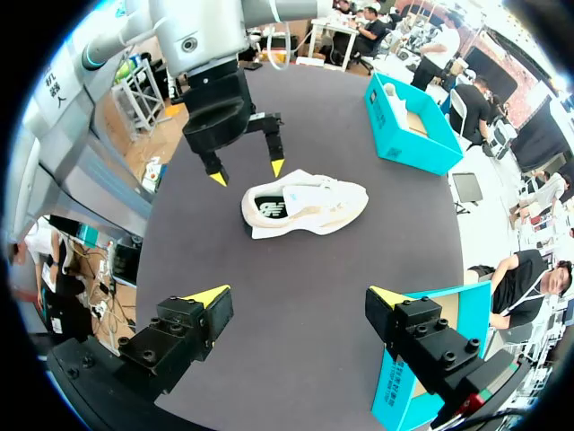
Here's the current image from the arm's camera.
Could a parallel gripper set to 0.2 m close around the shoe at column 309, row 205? Yes.
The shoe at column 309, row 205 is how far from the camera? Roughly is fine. 37 cm.
